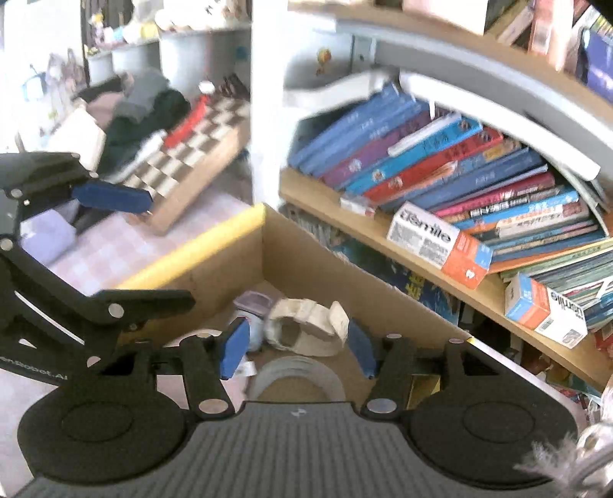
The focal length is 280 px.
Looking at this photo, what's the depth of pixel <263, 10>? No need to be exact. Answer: Relative to the camera, pixel <263, 10> sits at a depth of 10 inches.
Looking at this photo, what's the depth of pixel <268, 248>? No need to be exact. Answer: Relative to the camera, pixel <268, 248> sits at a depth of 13 inches.
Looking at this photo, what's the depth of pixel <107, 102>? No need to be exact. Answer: Relative to the camera, pixel <107, 102> sits at a depth of 17 inches.
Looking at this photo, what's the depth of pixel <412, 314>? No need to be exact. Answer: Relative to the camera, pixel <412, 314> sits at a depth of 9 inches.
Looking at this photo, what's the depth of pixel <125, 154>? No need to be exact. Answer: Relative to the camera, pixel <125, 154> sits at a depth of 18 inches.
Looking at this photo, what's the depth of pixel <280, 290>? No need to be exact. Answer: Relative to the camera, pixel <280, 290> sits at a depth of 14 inches.
